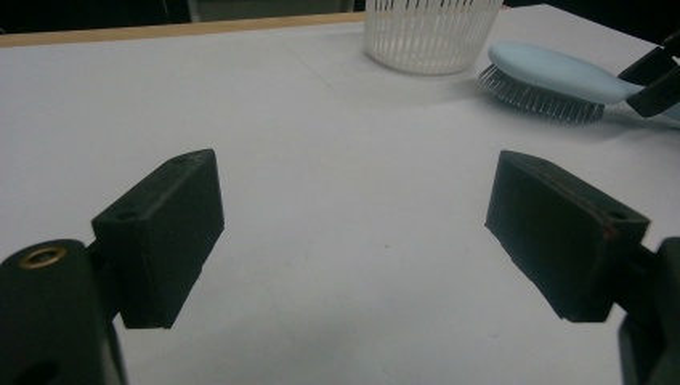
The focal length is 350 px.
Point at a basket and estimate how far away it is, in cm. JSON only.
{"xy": [425, 36], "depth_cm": 31.5}
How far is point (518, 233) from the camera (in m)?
0.089
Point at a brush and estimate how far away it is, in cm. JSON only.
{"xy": [536, 77], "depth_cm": 29.1}
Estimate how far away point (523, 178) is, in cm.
8.7
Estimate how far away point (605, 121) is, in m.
0.315
